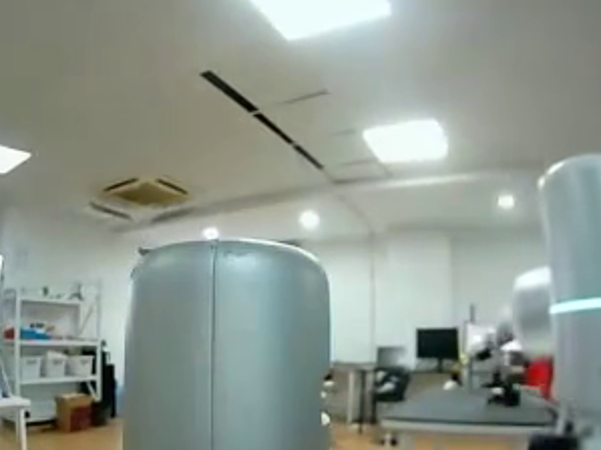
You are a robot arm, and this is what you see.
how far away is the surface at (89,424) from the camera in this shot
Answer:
3.81 m, roughly.
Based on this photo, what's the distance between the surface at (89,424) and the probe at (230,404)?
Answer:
It's about 4.83 m.
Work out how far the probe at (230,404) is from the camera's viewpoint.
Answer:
It's roughly 0.07 m from the lens.
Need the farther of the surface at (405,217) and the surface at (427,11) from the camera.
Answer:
The surface at (405,217) is farther.
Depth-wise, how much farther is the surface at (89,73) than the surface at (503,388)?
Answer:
Estimated 0.46 m.
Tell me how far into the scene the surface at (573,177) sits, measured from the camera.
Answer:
Close to 0.28 m.
